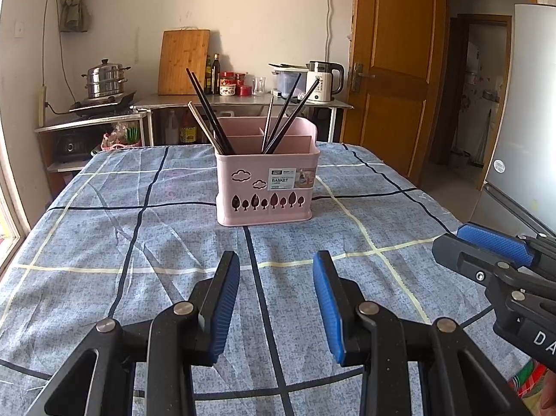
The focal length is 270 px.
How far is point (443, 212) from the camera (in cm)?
44.3
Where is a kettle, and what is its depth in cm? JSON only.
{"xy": [320, 70], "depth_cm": 132.0}
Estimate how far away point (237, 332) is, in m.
0.226
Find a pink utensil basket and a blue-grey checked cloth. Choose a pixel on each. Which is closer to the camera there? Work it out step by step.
Pink utensil basket: at (261, 188), depth ≈ 37.5 cm
Blue-grey checked cloth: at (125, 242), depth ≈ 31.9 cm
Comparison: 31.9 < 37.5
Answer: blue-grey checked cloth
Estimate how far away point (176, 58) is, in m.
1.445
